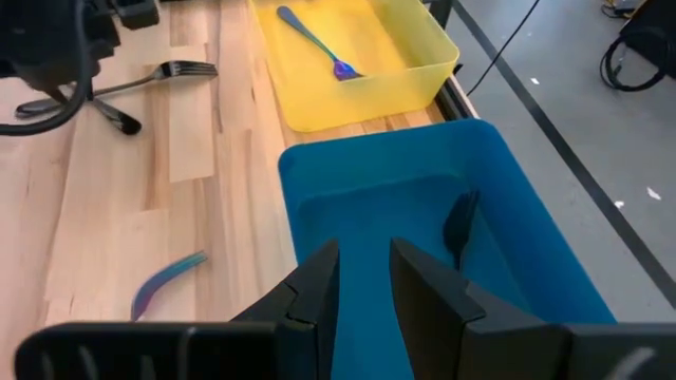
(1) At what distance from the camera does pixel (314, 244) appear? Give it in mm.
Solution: approx. 296mm
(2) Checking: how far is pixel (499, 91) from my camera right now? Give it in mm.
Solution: approx. 1679mm
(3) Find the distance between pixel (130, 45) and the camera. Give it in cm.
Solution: approx. 42.1cm
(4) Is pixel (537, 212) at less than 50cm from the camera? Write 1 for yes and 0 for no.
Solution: 1
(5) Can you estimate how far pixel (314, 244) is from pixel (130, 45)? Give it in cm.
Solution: approx. 35.1cm
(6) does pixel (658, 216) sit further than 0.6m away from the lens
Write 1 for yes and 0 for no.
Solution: 1
